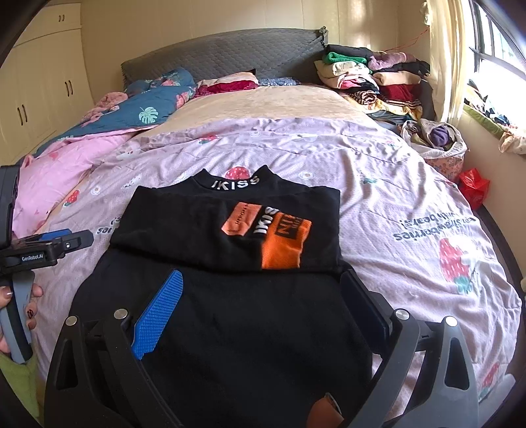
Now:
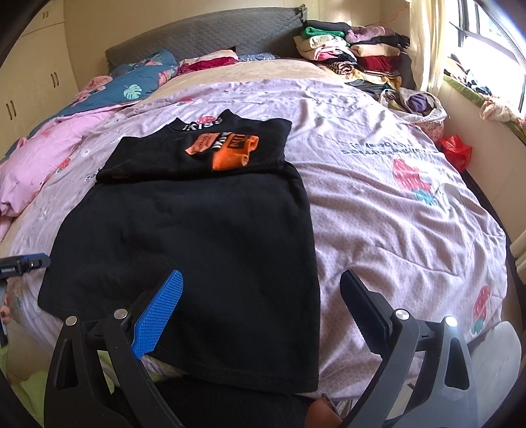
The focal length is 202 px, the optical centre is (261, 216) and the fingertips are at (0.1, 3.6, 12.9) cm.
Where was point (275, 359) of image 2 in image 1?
out of view
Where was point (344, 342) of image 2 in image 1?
out of view
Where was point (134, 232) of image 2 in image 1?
[174, 345]
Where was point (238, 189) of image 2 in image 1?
[295, 301]
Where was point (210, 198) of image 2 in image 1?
[264, 311]
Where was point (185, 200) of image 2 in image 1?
[232, 308]
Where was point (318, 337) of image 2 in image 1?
out of view
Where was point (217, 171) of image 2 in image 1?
[266, 270]
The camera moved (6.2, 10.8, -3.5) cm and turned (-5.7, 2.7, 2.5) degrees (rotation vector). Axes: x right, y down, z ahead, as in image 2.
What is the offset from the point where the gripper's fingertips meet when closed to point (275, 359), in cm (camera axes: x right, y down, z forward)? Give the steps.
Match in image 1: out of view, so can't triangulate
Depth by eye ≈ 13.9 cm
Right of the camera ≈ 1.2 cm
Down from the camera ≈ 12.1 cm
Offset = (right, down, depth) − fingertips = (1.2, 12.1, 13.9) − (0.1, 3.6, 12.9) = (1.1, 8.5, 1.0) cm
Between the fingers? no
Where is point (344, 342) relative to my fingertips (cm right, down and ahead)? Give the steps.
Match in image 1: out of view, so can't triangulate
Depth by eye ≈ 14.4 cm
Right of the camera ≈ 7.4 cm
Down from the camera ≈ 11.3 cm
Offset = (right, down, depth) − fingertips = (7.4, 11.3, 14.4) − (0.1, 3.6, 12.9) = (7.3, 7.7, 1.5) cm
Between the fingers? no
